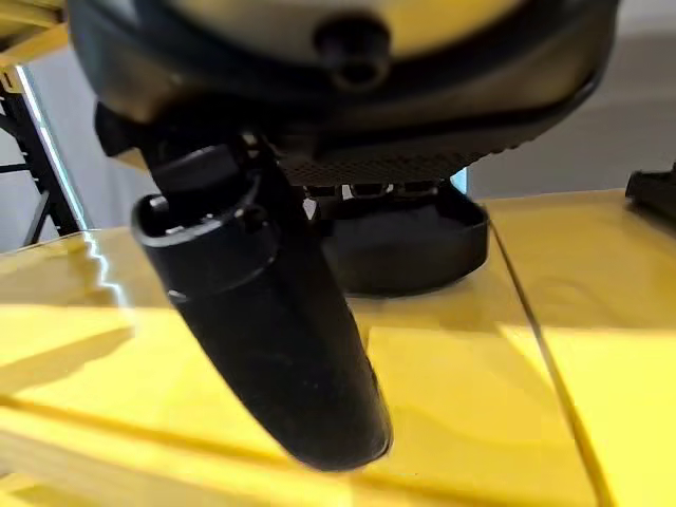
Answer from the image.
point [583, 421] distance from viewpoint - 11 centimetres.
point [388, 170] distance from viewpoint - 8 centimetres.
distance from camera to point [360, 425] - 8 centimetres.
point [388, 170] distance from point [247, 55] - 4 centimetres.
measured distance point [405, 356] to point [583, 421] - 7 centimetres.
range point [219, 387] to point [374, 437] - 10 centimetres.
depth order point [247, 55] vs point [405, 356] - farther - Point [405, 356].
